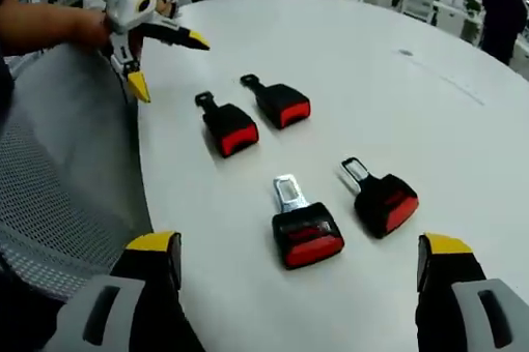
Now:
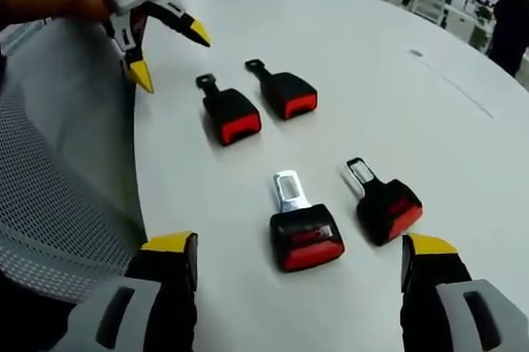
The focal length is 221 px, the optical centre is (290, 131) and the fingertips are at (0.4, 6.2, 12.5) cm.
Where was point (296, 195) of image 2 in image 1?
[295, 196]
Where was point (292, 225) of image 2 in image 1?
[292, 223]
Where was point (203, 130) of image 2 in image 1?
[205, 145]
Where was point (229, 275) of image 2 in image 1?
[236, 275]
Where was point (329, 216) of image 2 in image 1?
[327, 213]
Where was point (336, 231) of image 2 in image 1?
[335, 226]
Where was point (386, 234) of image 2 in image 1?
[384, 226]
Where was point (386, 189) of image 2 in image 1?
[381, 184]
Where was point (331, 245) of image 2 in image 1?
[331, 240]
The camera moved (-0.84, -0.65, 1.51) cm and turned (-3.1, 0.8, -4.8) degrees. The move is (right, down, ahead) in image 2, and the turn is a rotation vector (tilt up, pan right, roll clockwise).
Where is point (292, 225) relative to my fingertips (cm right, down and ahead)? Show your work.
In image 1: (292, 223)
Lens distortion: small
Without the rotation = (292, 223) rotated by (3.1, -0.8, 4.8) degrees = (282, 209)
Disparity in y = 209 − 225 = -16 px
Pixels from centre = 209 − 131 = 78 px
Depth = (focal length × move down − pixels from centre × move ahead) ÷ disparity = (221 × (-0.65) − 78 × 1.51) ÷ (-16) = (-143.65 − 117.78) ÷ (-16) = -261.43 ÷ (-16) = 16.3 cm
Right of the camera ≈ 0.1 cm
Down from the camera ≈ 7.5 cm
From the fingertips = (right, down, depth) − fingertips = (0.1, 7.5, 16.3) − (0.4, 6.2, 12.5) = (-0.3, 1.3, 3.8) cm
Would closing now pinch that exact spot? no
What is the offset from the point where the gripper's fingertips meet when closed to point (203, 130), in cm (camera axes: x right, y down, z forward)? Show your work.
In image 1: (205, 145)
Lens distortion: small
Without the rotation = (205, 145) rotated by (3.1, -0.8, 4.8) degrees = (201, 126)
Disparity in y = 126 − 130 = -4 px, too small to triangulate
Depth by eye ≈ 25.7 cm
Right of the camera ≈ -10.7 cm
Down from the camera ≈ 0.0 cm
From the fingertips = (right, down, depth) − fingertips = (-10.7, 0.0, 25.7) − (0.4, 6.2, 12.5) = (-11.1, -6.2, 13.2) cm
Would closing now pinch that exact spot? no
